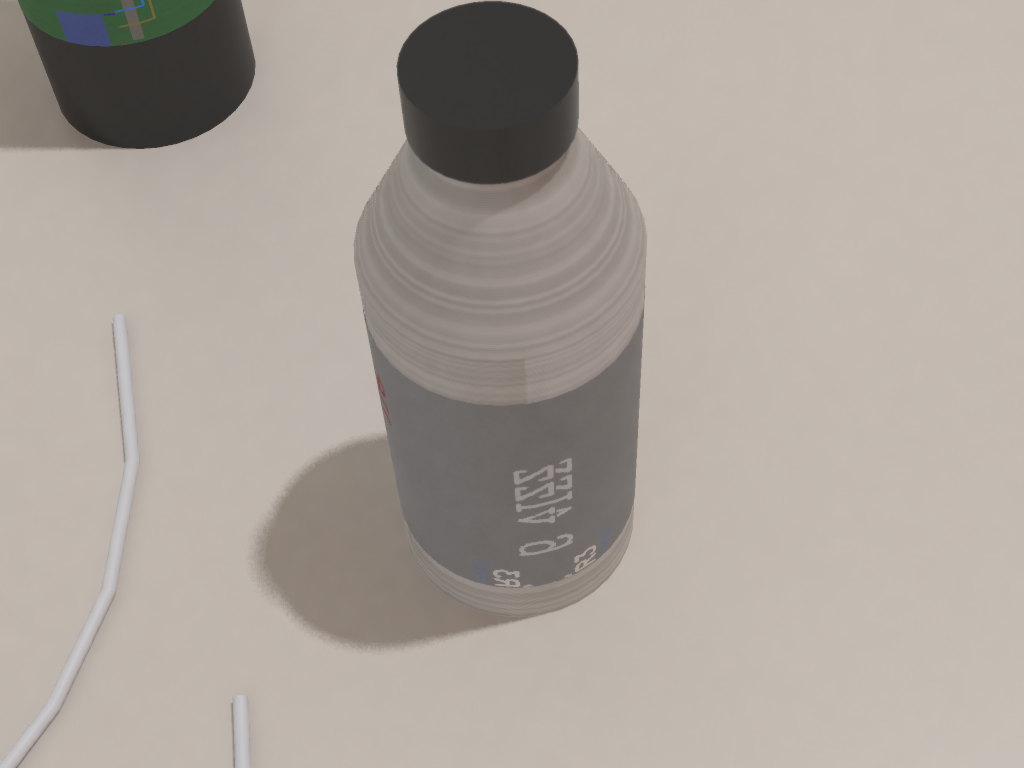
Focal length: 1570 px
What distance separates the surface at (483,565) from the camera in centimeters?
Approximately 34.5 cm
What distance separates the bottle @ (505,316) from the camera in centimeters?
Approximately 27.5 cm
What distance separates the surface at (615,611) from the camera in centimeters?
Approximately 36.4 cm
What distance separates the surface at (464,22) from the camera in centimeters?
Approximately 26.3 cm
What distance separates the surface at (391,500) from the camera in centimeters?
Approximately 38.4 cm
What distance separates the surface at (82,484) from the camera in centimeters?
Approximately 39.0 cm
